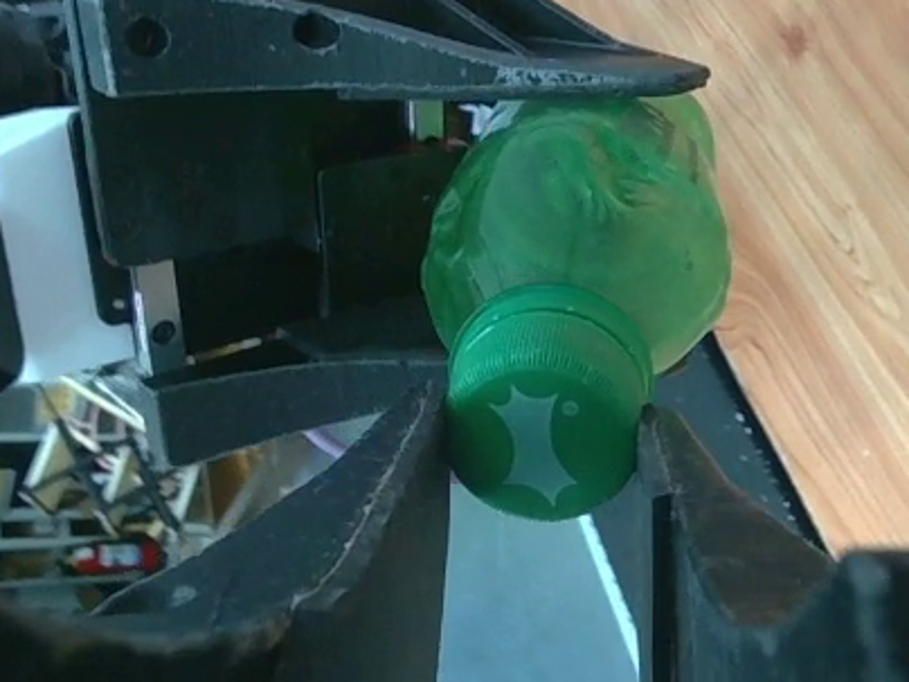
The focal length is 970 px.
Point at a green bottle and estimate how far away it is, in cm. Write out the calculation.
Pixel: (577, 268)
Edge pixels: (433, 314), (724, 305)
Apparent size = √((724 − 433)² + (314 − 305)²) = 291 px
Actual size ≈ 5.5 cm
Depth = focal length × actual size ÷ apparent size = 970 × 5.5 ÷ 291 = 18.3 cm
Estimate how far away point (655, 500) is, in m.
0.111
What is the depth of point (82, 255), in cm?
21.4
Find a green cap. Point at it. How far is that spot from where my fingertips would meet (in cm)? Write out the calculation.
Where the fingertips would meet: pixel (545, 415), depth ≈ 14.9 cm
Green cap: pixel (550, 361), depth ≈ 13.6 cm
Ahead = object depth − fingertip depth = 13.6 − 14.9 = -1.3 cm
Right of the fingertips ≈ 0.1 cm
Down from the fingertips ≈ -0.9 cm
Straight-line distance = √(ahead² + right² + down²) = √((-1.3)² + 0.1² + (-0.9)²) = 1.6 cm
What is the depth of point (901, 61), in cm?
37.2
